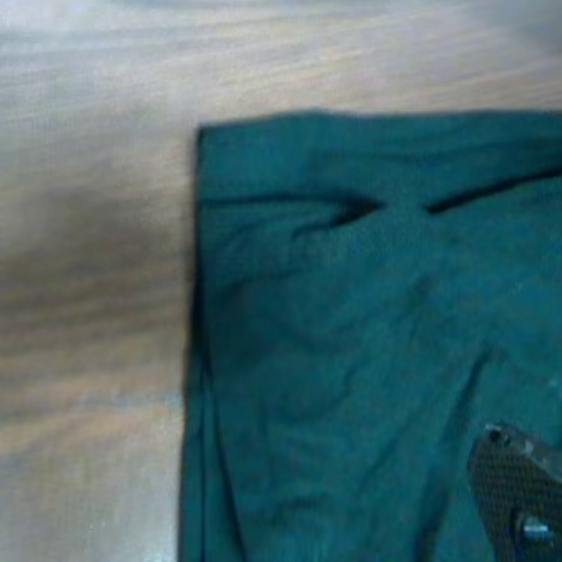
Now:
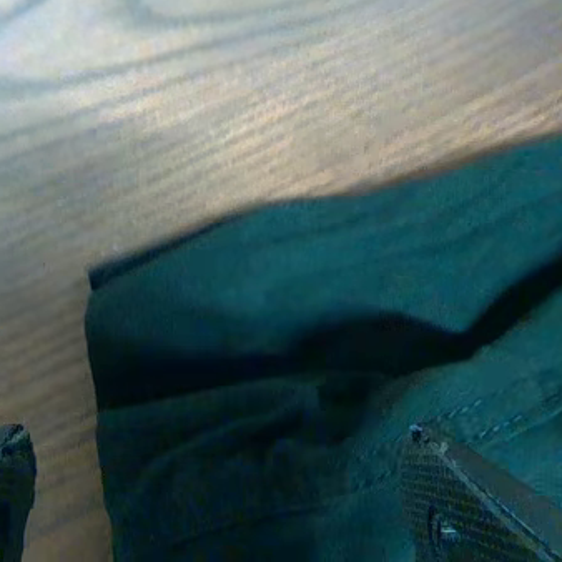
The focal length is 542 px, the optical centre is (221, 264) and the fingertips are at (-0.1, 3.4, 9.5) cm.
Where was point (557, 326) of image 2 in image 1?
[477, 212]
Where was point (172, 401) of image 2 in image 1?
[245, 206]
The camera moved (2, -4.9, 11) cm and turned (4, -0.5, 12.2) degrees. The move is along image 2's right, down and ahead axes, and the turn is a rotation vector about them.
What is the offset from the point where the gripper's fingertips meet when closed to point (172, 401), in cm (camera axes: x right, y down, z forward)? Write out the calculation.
In image 1: (245, 206)
Lens distortion: small
With the camera's turn undone = (245, 206) rotated by (-4, 0.5, -12.2) degrees = (241, 240)
Disparity in y = 240 - 401 = -161 px
Pixels from centre = 240 - 264 = -24 px
Depth = (focal length × move down - pixels from centre × move ahead) / disparity = (542 × (-4.9) - (-24) × 11) / (-161) = (-2655.8 - (-264)) / (-161) = -2391.8 / (-161) = 14.9 cm
Right of the camera = (x - centre x) × depth / focal length = (172 - 221) × 14.9 / 542 = -1.3 cm
Down from the camera = (y - centre y) × depth / focal length = (401 - 264) × 14.9 / 542 = 3.8 cm
From the fingertips = (right, down, depth) - fingertips = (-1.3, 3.8, 14.9) - (-0.1, 3.4, 9.5) = (-1.2, 0.4, 5.4) cm
Would closing now pinch that exact spot? no
